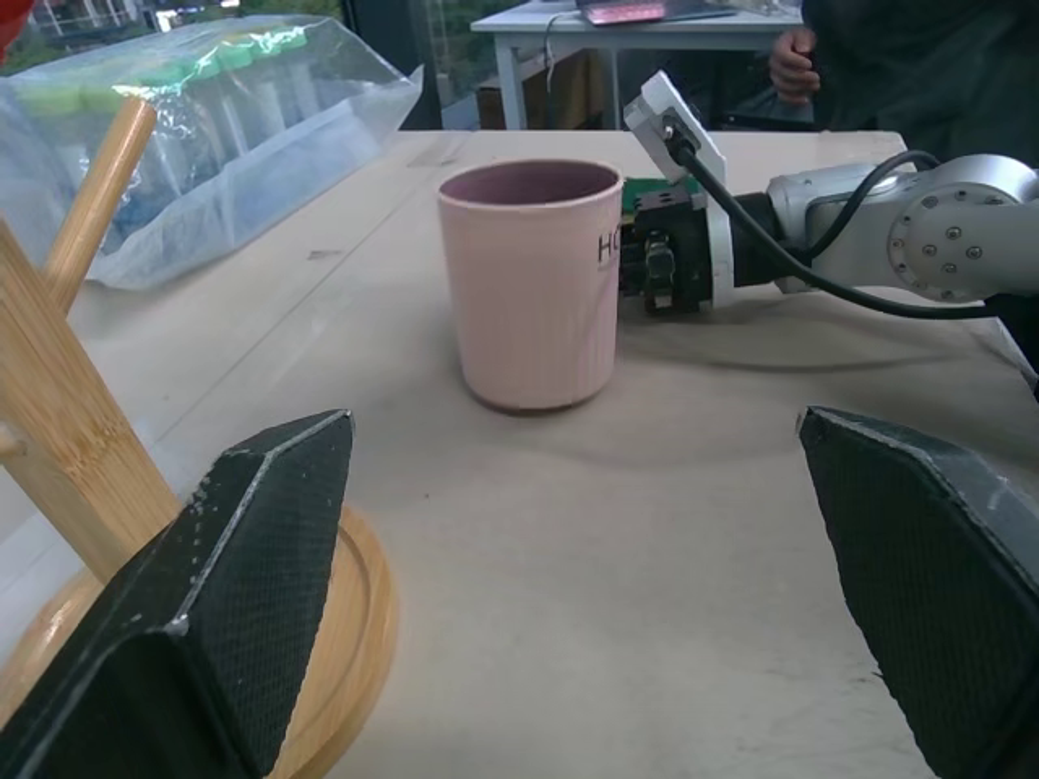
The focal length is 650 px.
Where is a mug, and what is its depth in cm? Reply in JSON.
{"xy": [534, 281], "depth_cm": 26.3}
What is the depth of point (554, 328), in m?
0.277
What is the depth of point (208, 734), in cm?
6.0
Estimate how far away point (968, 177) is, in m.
0.267
